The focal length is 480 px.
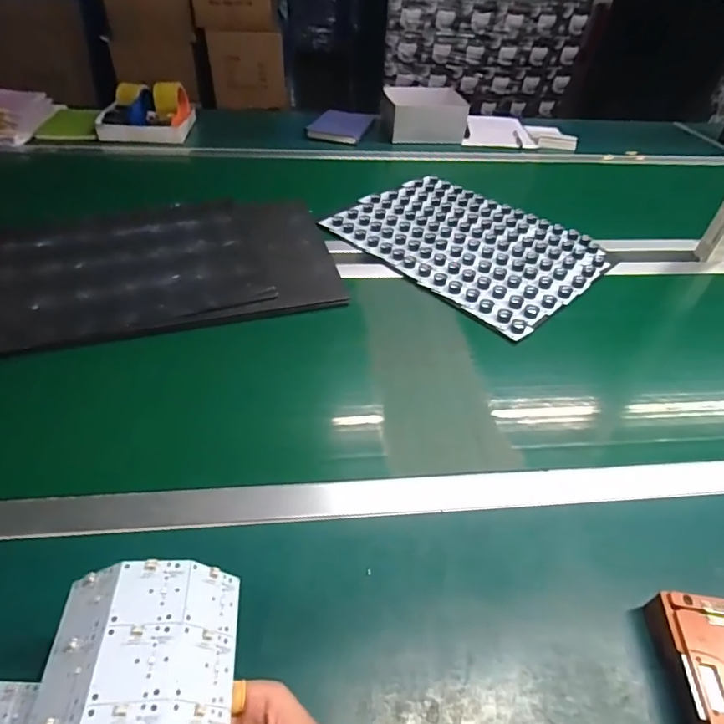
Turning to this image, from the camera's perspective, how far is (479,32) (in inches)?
84.92

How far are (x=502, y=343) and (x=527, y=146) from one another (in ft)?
2.735

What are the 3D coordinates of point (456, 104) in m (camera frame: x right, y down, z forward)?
(0.247, -0.677, 1.264)

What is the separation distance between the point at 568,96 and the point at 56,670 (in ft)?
9.348

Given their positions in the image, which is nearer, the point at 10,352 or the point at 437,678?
the point at 437,678

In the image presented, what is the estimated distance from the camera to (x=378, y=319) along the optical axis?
742 mm

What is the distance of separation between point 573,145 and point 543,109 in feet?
4.631

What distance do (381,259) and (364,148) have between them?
0.549 m

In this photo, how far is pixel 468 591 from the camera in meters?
0.463

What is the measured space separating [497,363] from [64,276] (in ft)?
2.209

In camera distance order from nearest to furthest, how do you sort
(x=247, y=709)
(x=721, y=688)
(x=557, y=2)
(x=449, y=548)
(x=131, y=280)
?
(x=247, y=709) → (x=721, y=688) → (x=449, y=548) → (x=131, y=280) → (x=557, y=2)

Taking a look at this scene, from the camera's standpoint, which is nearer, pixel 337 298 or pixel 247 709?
pixel 247 709

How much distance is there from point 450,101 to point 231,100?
1582mm

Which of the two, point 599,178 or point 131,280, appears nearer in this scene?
point 131,280

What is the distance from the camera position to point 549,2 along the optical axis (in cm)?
208.1

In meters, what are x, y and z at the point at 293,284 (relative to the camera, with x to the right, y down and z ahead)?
(-0.112, -0.126, 0.782)

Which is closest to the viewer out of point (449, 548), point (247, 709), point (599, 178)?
point (247, 709)

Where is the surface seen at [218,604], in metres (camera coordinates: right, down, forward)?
(-0.106, 0.180, 0.358)

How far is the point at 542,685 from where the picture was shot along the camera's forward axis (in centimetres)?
40.6

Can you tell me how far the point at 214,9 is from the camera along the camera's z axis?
6.964ft

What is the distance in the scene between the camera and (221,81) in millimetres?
2358

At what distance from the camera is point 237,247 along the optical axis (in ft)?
2.771

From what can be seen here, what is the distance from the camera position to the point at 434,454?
582 millimetres
